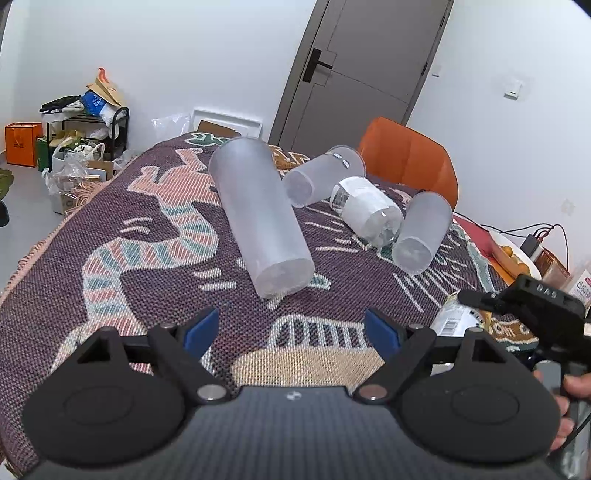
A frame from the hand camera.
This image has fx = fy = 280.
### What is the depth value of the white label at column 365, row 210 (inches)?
Approximately 13.5 in.

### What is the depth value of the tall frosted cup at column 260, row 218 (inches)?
Approximately 9.4 in.

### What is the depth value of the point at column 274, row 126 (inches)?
Approximately 64.5 in.

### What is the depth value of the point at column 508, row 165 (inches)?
Approximately 34.5 in.

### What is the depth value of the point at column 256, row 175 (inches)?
Approximately 10.8 in.

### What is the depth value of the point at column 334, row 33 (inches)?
Approximately 50.6 in.

